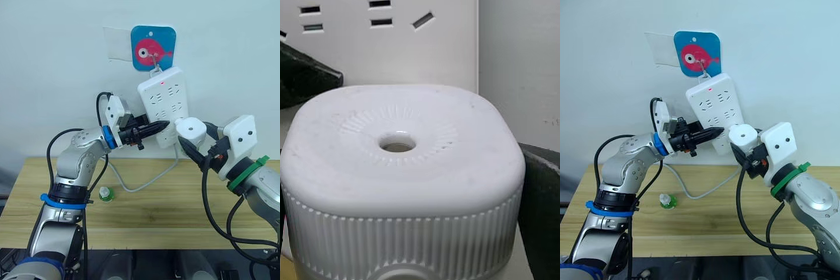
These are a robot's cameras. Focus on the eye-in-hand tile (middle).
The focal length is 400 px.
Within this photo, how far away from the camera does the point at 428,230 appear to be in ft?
0.256

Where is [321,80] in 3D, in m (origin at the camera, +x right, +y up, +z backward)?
(-0.034, 0.021, -0.135)

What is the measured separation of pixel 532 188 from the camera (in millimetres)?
91

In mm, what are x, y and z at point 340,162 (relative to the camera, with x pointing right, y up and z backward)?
(-17, -5, -83)

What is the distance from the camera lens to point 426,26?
131mm

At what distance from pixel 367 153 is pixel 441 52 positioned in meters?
0.062

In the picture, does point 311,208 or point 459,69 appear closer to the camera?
point 311,208

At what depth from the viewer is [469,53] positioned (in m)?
0.140

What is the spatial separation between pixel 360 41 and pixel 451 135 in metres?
0.057

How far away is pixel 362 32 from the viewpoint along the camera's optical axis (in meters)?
0.132

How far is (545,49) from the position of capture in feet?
0.590

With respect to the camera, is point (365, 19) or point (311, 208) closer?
point (311, 208)

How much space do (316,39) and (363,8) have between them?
0.021m

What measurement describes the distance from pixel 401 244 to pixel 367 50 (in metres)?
0.078

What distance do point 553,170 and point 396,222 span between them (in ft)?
0.107

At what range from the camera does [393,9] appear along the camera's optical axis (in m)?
0.128

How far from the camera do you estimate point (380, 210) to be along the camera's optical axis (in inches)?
2.96

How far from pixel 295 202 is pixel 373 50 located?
0.072 metres

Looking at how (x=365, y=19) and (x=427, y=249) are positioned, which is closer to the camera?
(x=427, y=249)

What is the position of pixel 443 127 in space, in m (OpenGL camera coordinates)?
(0.006, 0.003, -0.099)

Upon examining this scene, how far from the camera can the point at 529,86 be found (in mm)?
192
